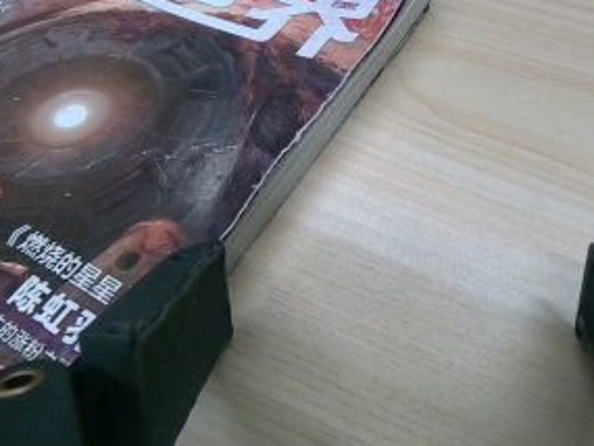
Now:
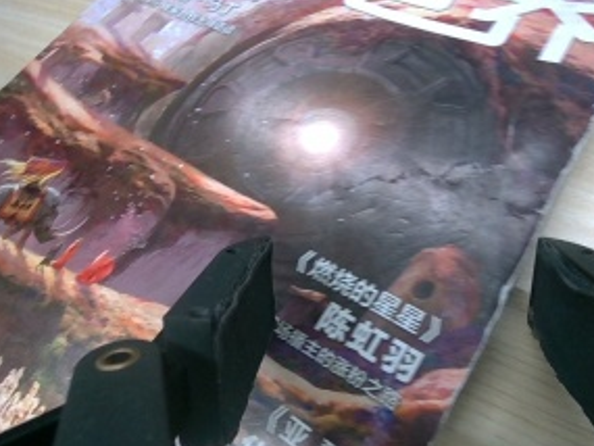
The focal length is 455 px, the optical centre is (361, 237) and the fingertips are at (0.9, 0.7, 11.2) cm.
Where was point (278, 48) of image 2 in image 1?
[51, 30]
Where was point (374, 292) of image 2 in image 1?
[77, 264]
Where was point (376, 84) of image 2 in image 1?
[141, 69]
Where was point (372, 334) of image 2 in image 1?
[62, 306]
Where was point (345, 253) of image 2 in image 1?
[62, 226]
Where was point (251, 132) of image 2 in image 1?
out of view
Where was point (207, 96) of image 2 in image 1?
out of view
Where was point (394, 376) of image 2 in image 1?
[73, 347]
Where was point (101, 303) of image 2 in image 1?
out of view
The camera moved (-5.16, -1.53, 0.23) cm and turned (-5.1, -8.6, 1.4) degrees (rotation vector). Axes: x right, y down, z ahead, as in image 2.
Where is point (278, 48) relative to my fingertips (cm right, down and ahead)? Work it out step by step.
Same point in image 1: (51, 30)
Lens distortion: small
With the camera's turn undone = (51, 30) rotated by (5.1, 8.6, -1.4) degrees = (127, 6)
Shift in x = 127 − 278 = -151 px
Pixels from centre = 127 − 361 = -234 px
Depth = (focal length × move right − pixels from centre × move ahead) ÷ shift = (455 × (-5.16) − (-234) × 0.23) ÷ (-151) = (-2347.8 − (-53.82)) ÷ (-151) = -2293.98 ÷ (-151) = 15.2 cm
Right of the camera = (x − centre x) × depth ÷ focal length = (278 − 361) × 15.2 ÷ 455 = -2.8 cm
Down from the camera = (y − centre y) × depth ÷ focal length = (48 − 237) × 15.2 ÷ 455 = -6.3 cm
Offset = (right, down, depth) − fingertips = (-2.8, -6.3, 15.2) − (0.9, 0.7, 11.2) = (-3.7, -7.0, 4.0) cm
Would closing now pinch that exact spot? no
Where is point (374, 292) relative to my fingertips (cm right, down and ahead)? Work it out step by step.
Same point in image 1: (77, 264)
Lens distortion: small
With the camera's turn undone = (77, 264) rotated by (5.1, 8.6, -1.4) degrees = (165, 228)
Shift in x = 165 − 374 = -209 px
Pixels from centre = 165 − 361 = -196 px
Depth = (focal length × move right − pixels from centre × move ahead) ÷ shift = (455 × (-5.16) − (-196) × 0.23) ÷ (-209) = (-2347.8 − (-45.08)) ÷ (-209) = -2302.72 ÷ (-209) = 11.0 cm
Right of the camera = (x − centre x) × depth ÷ focal length = (374 − 361) × 11.0 ÷ 455 = 0.3 cm
Down from the camera = (y − centre y) × depth ÷ focal length = (292 − 237) × 11.0 ÷ 455 = 1.3 cm
Offset = (right, down, depth) − fingertips = (0.3, 1.3, 11.0) − (0.9, 0.7, 11.2) = (-0.6, 0.6, -0.2) cm
Would closing now pinch that exact spot? yes
